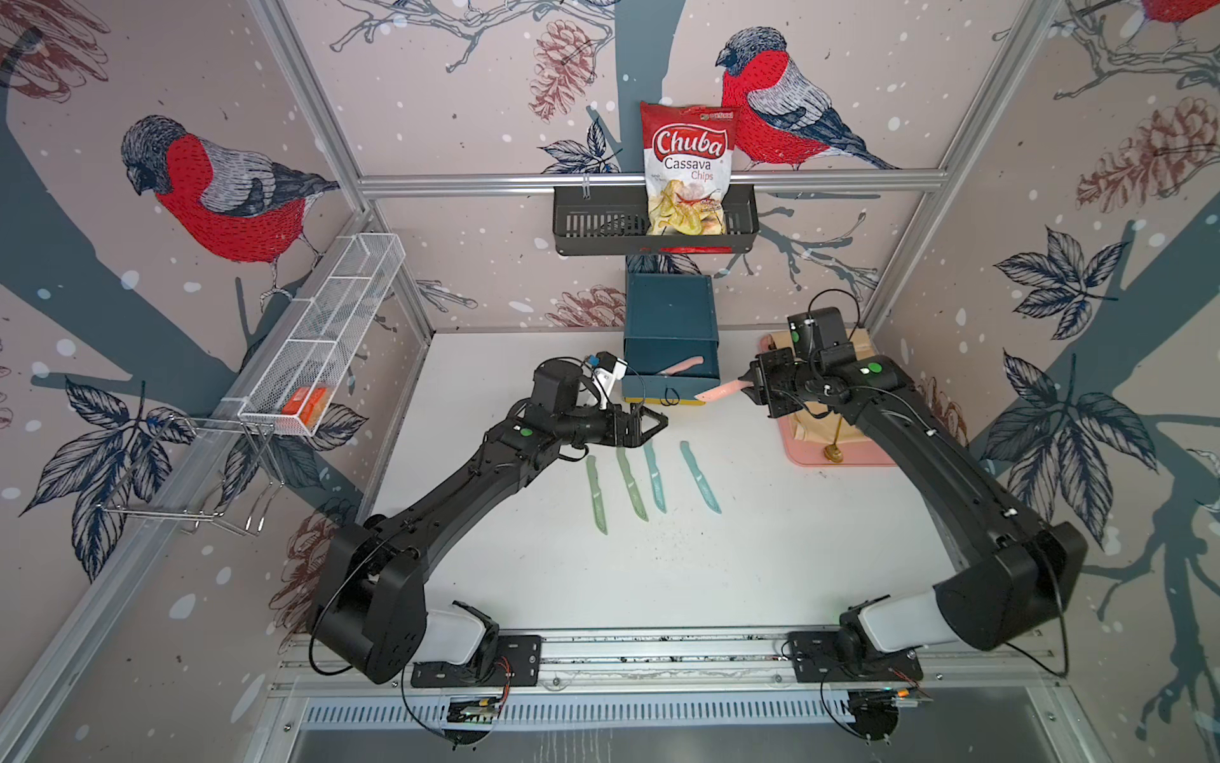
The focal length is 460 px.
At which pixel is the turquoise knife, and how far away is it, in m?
(688, 453), 0.991 m
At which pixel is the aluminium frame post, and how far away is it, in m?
(340, 149), 0.876 m
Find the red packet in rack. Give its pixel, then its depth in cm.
(305, 403), 64.9 cm
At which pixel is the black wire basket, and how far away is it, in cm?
(591, 219), 95.8 cm
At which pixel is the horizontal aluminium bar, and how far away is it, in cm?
(366, 177), 94.4 cm
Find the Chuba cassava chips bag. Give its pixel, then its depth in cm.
(689, 151), 83.5 cm
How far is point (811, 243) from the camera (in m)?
1.123
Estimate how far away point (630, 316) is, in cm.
94.9
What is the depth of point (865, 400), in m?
0.526
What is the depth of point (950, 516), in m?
0.515
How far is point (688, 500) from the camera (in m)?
0.930
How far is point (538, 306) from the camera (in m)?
1.226
